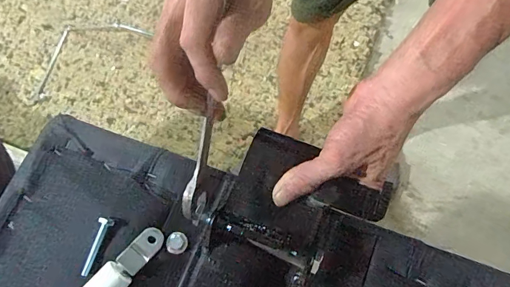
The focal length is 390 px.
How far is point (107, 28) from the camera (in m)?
1.228
